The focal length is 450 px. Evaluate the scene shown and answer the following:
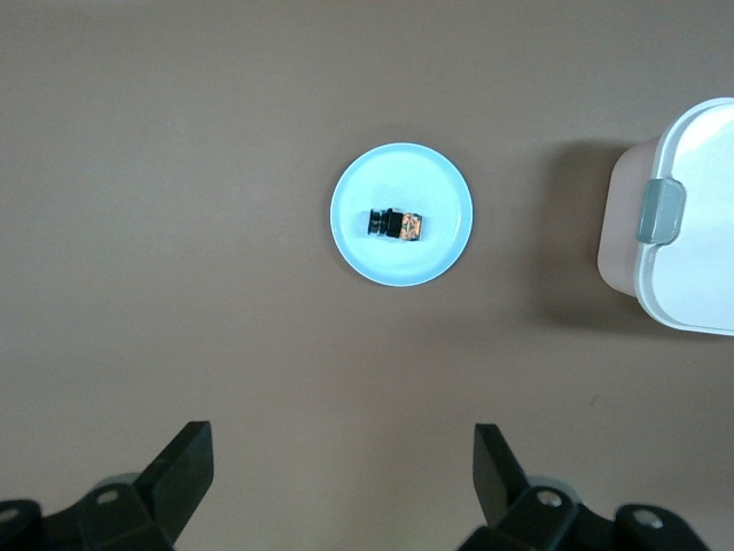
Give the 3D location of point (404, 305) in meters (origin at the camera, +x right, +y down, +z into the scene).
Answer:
(0.047, 0.035, 0.620)

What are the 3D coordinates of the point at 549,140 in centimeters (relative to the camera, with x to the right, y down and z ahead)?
(24.0, -18.7, 59.2)

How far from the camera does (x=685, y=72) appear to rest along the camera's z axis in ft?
1.910

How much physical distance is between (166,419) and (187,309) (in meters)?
0.167

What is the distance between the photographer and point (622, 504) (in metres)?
0.664

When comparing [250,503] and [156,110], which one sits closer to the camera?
[156,110]

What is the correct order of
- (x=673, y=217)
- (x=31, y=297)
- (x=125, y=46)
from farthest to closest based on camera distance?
1. (x=31, y=297)
2. (x=125, y=46)
3. (x=673, y=217)

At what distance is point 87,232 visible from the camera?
0.601 m

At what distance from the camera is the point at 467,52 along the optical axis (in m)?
0.576

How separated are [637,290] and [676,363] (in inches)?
9.86

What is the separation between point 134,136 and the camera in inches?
23.00

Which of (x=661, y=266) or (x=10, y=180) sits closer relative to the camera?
(x=661, y=266)

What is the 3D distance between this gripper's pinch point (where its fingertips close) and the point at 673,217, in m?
0.446

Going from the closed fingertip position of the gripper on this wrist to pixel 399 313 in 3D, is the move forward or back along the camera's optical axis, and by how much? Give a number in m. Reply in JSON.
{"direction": "forward", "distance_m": 0.457}

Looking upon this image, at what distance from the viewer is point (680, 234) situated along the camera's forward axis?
453mm

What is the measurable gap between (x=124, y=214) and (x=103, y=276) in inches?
3.60

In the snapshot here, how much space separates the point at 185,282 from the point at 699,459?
31.10 inches

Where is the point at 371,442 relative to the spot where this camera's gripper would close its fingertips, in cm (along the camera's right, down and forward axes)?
(1.1, 17.3, 48.1)

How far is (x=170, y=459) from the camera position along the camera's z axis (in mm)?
123

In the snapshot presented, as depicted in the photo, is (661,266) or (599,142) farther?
(599,142)

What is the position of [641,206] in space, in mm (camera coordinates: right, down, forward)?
(297, -82, 484)

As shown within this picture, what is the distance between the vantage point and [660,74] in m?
0.582

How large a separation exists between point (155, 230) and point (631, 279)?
600mm

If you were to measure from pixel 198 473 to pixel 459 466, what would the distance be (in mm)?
584

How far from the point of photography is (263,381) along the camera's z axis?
0.631 m

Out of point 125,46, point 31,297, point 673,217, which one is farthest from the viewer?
point 31,297

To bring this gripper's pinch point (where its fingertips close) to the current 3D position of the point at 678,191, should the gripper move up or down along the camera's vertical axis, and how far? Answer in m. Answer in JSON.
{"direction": "up", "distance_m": 0.152}
